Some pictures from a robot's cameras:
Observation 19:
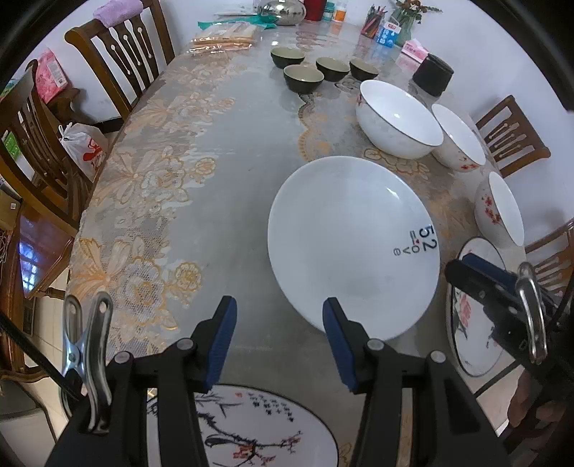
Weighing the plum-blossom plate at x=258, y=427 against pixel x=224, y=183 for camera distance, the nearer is the plum-blossom plate at x=258, y=427.
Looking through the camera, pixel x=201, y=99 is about 10.0 in away.
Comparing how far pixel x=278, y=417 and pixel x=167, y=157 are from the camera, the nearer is pixel x=278, y=417.
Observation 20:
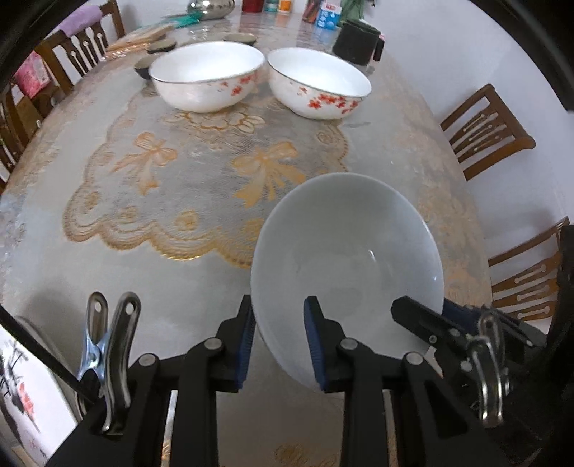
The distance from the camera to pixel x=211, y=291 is 6.1 in.
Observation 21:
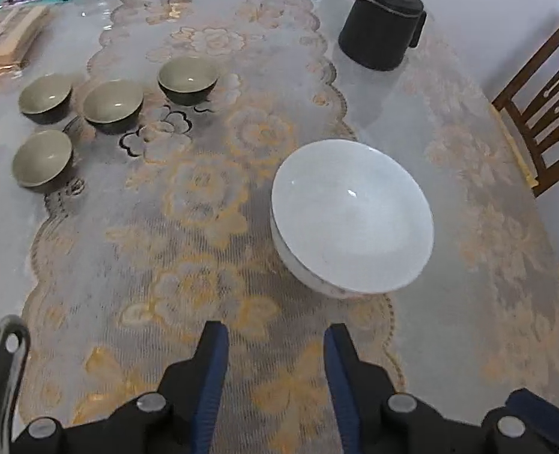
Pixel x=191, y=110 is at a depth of 13.8 in.
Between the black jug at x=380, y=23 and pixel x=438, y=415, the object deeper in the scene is the black jug at x=380, y=23.
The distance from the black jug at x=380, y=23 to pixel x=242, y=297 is 14.0 in.
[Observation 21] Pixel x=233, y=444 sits 8.7 in from the camera.
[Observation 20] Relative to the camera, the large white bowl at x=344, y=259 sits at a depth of 6.5 in.
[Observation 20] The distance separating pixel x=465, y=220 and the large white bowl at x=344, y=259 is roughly 9.7 in.
